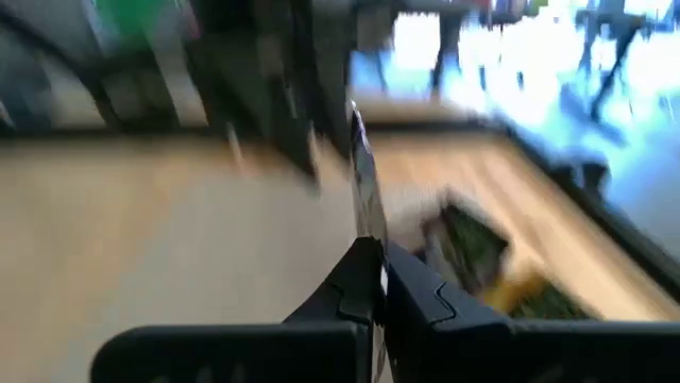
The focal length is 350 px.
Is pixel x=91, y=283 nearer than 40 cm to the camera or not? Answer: Yes.
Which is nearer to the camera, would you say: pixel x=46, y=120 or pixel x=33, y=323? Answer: pixel x=33, y=323
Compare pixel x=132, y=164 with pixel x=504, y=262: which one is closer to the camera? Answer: pixel x=504, y=262
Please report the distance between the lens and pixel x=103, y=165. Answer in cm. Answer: 45
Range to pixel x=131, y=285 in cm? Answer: 30
